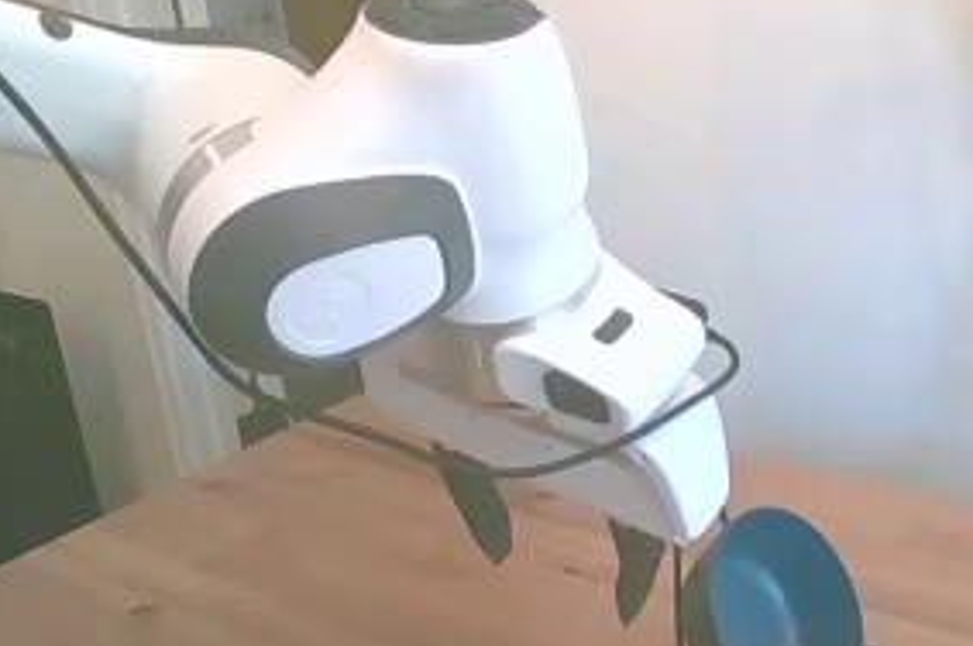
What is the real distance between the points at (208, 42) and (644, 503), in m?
0.28
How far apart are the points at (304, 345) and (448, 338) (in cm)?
8.3
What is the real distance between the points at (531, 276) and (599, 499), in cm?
13.0
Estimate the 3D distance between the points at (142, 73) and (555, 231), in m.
0.19
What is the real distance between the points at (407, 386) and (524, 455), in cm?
7.3
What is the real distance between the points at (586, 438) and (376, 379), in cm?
13.2
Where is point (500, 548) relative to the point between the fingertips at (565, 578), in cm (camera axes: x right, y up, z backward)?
-3.6, 1.4, -1.3
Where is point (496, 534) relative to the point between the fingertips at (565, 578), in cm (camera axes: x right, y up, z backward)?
-3.8, 2.3, -0.7
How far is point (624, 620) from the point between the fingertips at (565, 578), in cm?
4.7
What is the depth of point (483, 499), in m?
0.71
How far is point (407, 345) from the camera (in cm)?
65.3
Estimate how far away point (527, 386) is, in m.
0.58
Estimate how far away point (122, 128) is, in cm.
56.9
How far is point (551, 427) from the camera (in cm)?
62.6
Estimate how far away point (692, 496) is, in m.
0.60
